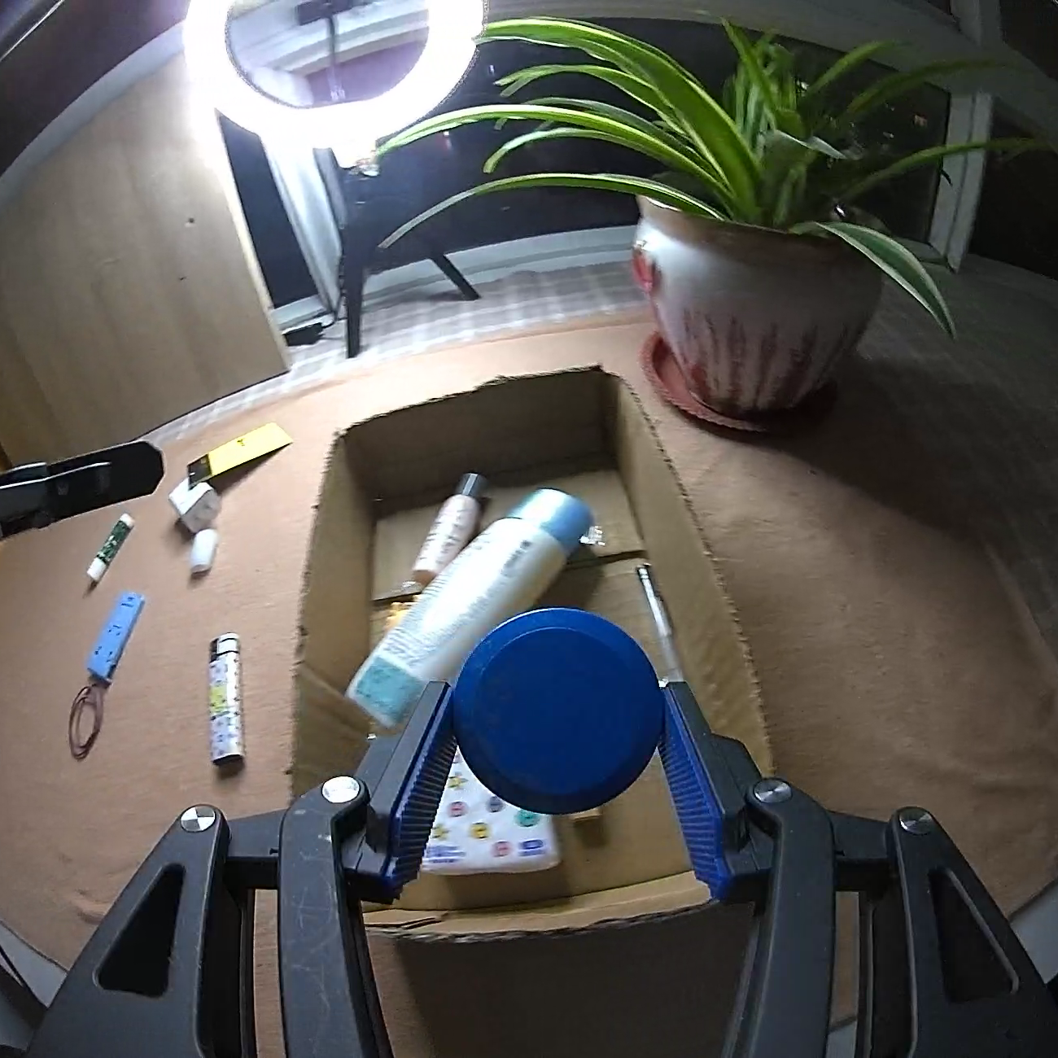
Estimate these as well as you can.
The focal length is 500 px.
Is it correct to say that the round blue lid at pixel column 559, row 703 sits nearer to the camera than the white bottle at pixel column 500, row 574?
yes
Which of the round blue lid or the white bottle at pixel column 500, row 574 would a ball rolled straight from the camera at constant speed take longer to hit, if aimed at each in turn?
the white bottle
